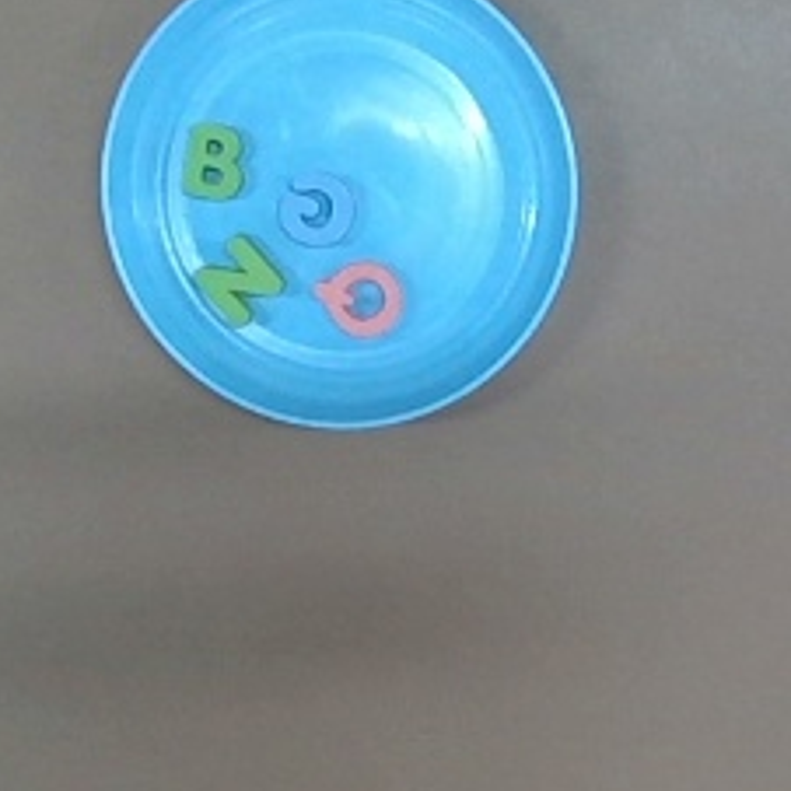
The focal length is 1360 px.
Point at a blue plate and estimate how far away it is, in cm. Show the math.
Location: (344, 176)
Edges: (103, 189), (575, 189)
Span in the image = 575 − 103 = 472 px
Physical span ≈ 19.9 cm
Distance from the camera = focal length × physical span / span in the image = 1360 × 19.9 / 472 = 57.3 cm
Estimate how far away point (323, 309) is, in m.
0.588
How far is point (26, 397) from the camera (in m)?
0.604
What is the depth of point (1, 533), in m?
0.614
